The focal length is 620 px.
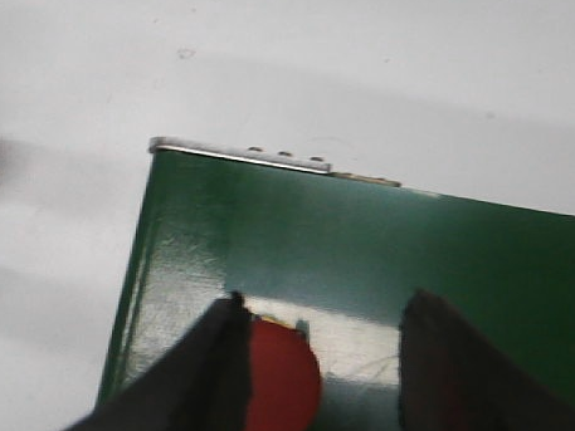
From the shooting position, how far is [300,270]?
0.862 ft

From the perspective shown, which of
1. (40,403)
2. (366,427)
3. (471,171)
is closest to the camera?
(366,427)

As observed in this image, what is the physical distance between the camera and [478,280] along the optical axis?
265mm

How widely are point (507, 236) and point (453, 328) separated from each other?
0.578 feet

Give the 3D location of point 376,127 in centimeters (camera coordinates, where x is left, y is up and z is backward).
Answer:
(-5.1, 5.0, -34.8)

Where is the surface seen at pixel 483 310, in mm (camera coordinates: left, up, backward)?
(-85, -41, -263)

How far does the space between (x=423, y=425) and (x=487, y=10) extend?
1.049ft

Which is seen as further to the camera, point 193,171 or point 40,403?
point 40,403

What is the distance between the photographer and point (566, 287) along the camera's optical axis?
26.6 cm

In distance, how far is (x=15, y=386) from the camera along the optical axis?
1.034 ft

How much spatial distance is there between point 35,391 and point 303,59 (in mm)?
223

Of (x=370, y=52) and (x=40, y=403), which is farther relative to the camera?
(x=370, y=52)

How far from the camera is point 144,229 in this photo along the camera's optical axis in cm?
26.6

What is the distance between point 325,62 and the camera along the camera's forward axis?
0.35m

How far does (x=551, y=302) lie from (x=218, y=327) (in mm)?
199

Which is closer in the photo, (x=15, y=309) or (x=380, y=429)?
(x=380, y=429)

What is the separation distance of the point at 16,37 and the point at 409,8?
222mm

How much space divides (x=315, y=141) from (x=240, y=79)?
0.180 ft

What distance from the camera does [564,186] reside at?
34.6cm

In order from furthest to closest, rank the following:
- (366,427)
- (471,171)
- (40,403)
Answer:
1. (471,171)
2. (40,403)
3. (366,427)

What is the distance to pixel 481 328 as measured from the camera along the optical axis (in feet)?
0.86

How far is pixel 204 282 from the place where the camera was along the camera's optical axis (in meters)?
0.26

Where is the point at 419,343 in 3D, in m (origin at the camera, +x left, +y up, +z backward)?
(-0.024, -0.023, -0.112)
